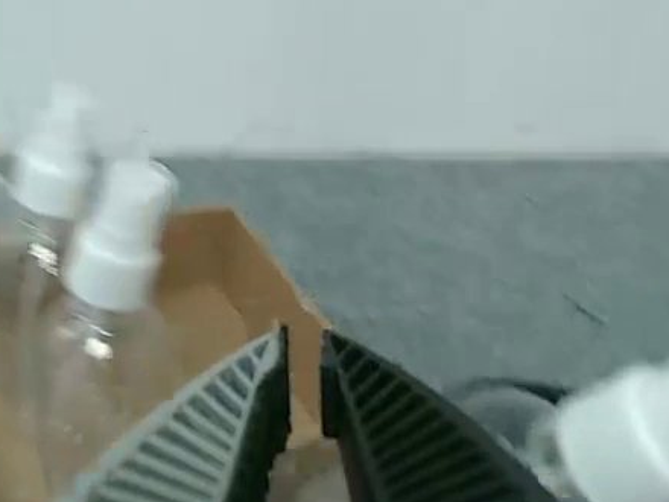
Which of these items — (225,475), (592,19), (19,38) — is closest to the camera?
(225,475)

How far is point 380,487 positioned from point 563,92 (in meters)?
0.72

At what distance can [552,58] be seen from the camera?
70.1cm

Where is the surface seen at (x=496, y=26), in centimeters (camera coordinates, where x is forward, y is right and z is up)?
(64.7, 15.5, 21.5)

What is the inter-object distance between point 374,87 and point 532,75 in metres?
0.18

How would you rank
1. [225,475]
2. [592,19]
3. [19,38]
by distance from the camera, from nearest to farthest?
[225,475] < [19,38] < [592,19]

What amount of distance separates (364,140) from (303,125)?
0.07m

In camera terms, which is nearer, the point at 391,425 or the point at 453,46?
the point at 391,425

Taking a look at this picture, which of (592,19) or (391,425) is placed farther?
(592,19)

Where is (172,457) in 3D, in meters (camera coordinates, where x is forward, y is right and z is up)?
(0.095, -0.022, -0.028)

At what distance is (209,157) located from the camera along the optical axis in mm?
600

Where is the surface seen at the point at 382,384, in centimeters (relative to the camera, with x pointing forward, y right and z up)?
(11.2, 0.8, -2.2)

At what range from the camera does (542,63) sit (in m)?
0.70

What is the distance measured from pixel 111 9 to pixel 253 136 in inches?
6.18

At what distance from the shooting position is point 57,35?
0.51 meters

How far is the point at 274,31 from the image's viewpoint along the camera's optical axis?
56.6cm

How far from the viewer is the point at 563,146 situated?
0.79 metres

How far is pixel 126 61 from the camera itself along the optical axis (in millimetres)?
536

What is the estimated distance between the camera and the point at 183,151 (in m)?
0.59

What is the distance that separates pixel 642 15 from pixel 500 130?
0.622ft

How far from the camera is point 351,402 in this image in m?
0.11

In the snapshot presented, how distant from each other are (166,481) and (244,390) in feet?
0.07
